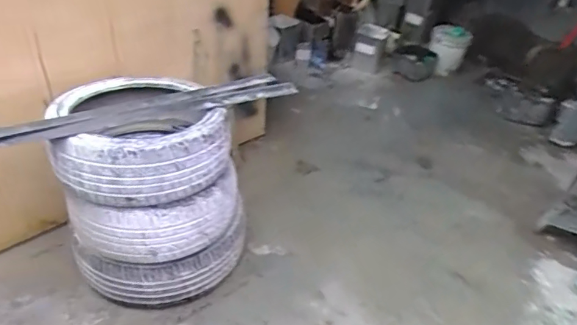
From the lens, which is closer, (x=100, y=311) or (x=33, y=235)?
(x=100, y=311)

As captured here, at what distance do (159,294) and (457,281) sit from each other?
1.301m

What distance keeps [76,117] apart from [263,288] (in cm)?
102.4

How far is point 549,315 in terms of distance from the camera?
6.304ft

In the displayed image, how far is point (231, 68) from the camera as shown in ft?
7.916

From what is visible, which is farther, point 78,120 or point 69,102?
point 69,102

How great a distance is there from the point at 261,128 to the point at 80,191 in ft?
5.382

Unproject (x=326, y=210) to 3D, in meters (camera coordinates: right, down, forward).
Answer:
(0.210, 0.264, 2.446)

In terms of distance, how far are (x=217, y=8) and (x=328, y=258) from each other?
1353 mm

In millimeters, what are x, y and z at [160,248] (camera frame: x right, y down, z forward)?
(-449, 301, 1558)

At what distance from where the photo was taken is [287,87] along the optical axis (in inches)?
73.18

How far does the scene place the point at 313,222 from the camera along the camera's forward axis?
236.6cm

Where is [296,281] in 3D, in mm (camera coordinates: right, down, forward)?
(36, 527, 1959)

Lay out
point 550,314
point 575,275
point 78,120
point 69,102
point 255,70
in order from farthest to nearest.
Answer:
point 255,70
point 575,275
point 550,314
point 69,102
point 78,120

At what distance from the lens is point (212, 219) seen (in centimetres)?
163.7

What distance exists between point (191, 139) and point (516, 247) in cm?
177.2

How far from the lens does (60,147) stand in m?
1.364

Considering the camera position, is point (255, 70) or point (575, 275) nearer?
point (575, 275)

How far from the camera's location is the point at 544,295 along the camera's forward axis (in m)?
2.018

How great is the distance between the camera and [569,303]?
6.539 ft

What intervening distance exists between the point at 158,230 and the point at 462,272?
1.405 meters

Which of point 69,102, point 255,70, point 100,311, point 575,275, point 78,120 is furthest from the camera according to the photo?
point 255,70

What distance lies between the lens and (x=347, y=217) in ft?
7.791
